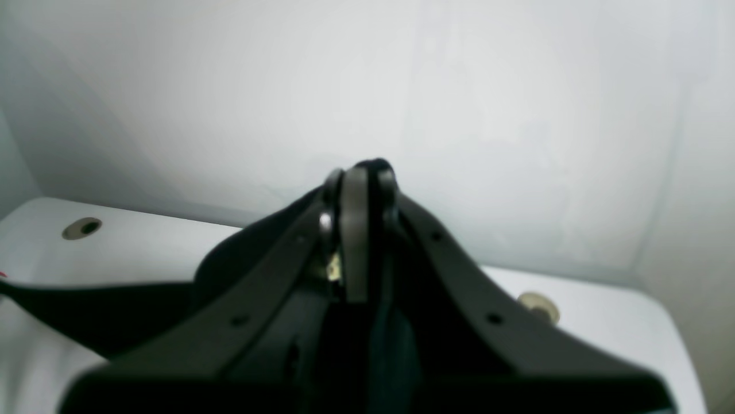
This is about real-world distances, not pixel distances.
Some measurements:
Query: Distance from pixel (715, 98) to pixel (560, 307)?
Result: Looks like 386 millimeters.
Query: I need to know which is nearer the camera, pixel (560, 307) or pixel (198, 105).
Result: Pixel (560, 307) sits closer.
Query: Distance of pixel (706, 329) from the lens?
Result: I'd estimate 670 millimeters.
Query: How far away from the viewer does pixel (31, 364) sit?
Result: About 437 millimeters from the camera.
